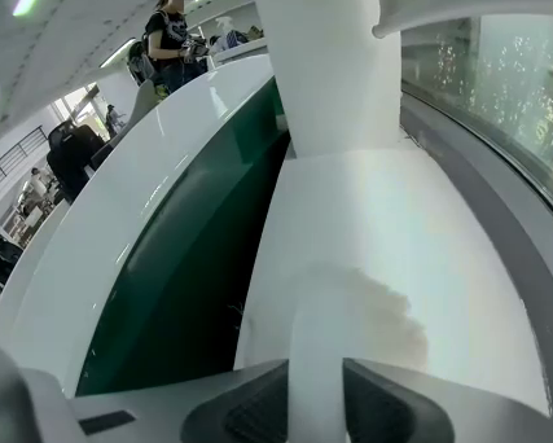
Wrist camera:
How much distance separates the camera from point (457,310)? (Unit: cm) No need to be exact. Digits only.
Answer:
10
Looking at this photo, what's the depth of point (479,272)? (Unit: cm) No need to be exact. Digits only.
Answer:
11
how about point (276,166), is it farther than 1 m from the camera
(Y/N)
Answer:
N
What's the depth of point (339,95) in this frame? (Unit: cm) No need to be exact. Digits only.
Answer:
28
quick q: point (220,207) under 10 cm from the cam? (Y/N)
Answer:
N
